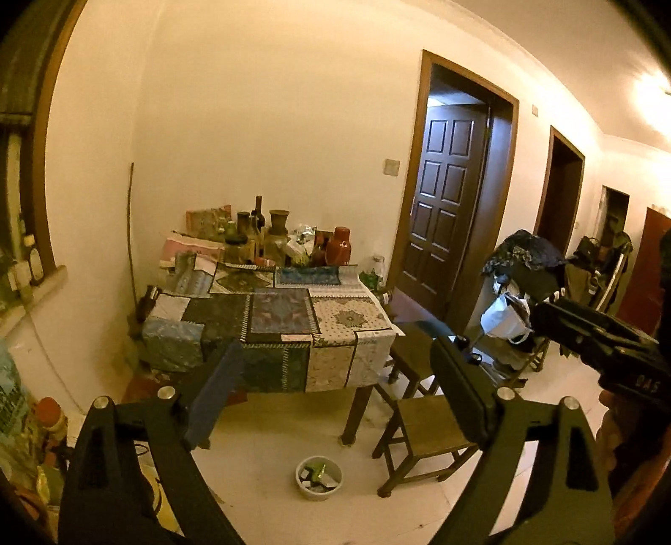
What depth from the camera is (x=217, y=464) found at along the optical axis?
2.564ft

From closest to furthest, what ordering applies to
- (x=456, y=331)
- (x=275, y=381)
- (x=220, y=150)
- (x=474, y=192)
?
(x=275, y=381) → (x=220, y=150) → (x=474, y=192) → (x=456, y=331)

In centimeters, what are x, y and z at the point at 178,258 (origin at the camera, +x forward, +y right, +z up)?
(83.5, -58.3, 5.1)

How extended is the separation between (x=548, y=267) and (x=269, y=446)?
6.557 feet

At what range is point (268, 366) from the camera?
66.6 cm

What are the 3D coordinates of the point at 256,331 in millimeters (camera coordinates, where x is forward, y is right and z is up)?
(668, -214, -158)

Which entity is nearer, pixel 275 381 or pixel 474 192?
pixel 275 381

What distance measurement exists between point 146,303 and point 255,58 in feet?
4.405

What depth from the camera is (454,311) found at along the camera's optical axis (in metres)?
2.003

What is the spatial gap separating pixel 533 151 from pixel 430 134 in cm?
95.6

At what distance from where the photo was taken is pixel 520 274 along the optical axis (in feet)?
4.576

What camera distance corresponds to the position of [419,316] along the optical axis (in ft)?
7.123

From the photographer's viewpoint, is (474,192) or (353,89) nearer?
(353,89)

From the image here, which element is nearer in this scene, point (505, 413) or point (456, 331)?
point (505, 413)

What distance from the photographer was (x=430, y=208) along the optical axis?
2147 millimetres

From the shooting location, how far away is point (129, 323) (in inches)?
41.67

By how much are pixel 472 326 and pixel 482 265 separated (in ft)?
1.660

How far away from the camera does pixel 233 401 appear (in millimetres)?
1085

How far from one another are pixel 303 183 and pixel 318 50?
708 mm

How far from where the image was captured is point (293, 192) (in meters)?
1.194

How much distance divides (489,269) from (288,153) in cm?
149.5

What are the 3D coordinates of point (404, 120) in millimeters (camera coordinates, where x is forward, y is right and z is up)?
(1170, 365, 805)

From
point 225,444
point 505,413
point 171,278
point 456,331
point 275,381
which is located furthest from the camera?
point 456,331
